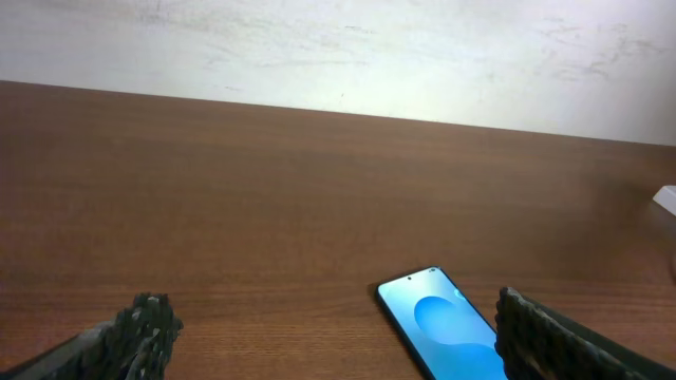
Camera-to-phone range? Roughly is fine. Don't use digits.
twenty-eight centimetres

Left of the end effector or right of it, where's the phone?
right

